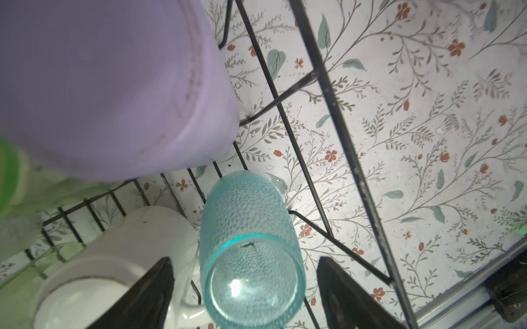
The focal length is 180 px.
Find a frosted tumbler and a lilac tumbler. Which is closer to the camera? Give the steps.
Frosted tumbler: pixel (253, 275), depth ≈ 10.2 cm
Lilac tumbler: pixel (119, 104), depth ≈ 4.8 cm
Comparison: 4.8 < 10.2
Answer: lilac tumbler
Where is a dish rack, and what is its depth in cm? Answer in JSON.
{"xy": [310, 44], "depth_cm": 8.4}
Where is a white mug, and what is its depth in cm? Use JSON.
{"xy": [79, 292], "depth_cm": 10.2}
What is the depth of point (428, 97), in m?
0.213
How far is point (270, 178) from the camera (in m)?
0.213
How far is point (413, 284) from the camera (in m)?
0.244
